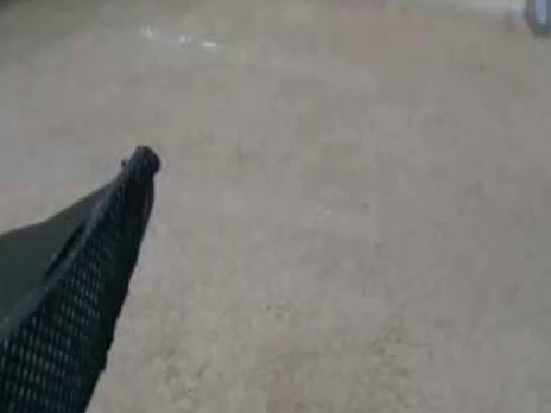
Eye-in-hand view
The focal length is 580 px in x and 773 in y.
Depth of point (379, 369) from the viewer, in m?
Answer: It's roughly 0.53 m from the lens.
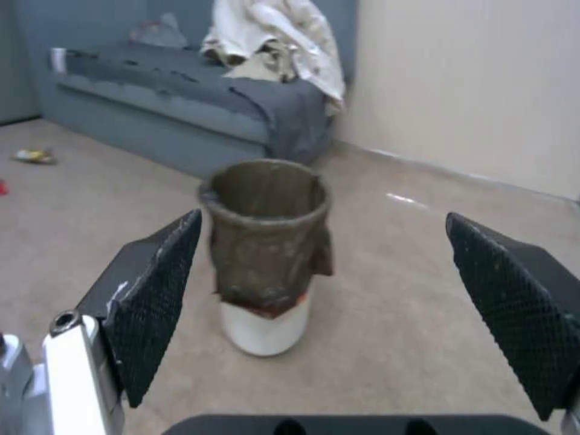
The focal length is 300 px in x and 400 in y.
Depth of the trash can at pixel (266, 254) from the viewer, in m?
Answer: It's roughly 0.48 m from the lens.
